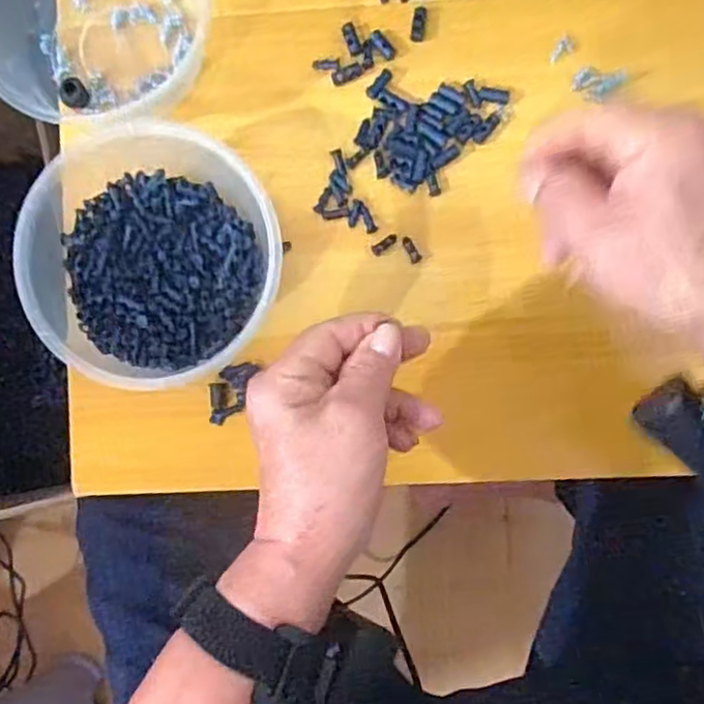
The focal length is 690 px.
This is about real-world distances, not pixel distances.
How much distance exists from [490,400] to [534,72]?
197 millimetres

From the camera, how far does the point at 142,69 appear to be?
448mm

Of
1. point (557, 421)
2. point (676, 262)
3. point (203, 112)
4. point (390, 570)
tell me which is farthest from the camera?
point (390, 570)

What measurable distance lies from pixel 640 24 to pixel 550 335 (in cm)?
19.3

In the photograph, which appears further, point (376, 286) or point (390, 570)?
point (390, 570)

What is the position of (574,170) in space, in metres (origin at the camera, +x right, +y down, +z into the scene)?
(0.097, -0.078, 0.319)

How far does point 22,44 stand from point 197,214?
0.498ft

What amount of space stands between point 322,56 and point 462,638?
0.704m

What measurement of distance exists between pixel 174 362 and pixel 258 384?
108 millimetres

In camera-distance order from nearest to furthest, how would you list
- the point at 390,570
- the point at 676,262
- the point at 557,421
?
the point at 676,262
the point at 557,421
the point at 390,570

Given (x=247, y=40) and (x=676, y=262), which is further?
(x=247, y=40)

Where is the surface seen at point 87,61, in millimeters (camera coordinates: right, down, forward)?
(-166, -178, 450)

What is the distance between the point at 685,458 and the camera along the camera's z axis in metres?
0.351

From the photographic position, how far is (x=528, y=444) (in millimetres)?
403

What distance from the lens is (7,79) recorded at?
0.419 m

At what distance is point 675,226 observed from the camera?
0.943ft

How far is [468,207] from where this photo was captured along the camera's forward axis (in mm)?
431

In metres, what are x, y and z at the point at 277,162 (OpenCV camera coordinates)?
(-0.046, -0.114, 0.440)

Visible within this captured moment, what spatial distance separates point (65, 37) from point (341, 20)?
17.3cm

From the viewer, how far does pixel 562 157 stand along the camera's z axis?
0.322 metres

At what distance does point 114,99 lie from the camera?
1.455 feet

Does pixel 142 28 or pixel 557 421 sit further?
pixel 142 28

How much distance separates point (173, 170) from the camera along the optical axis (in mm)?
428
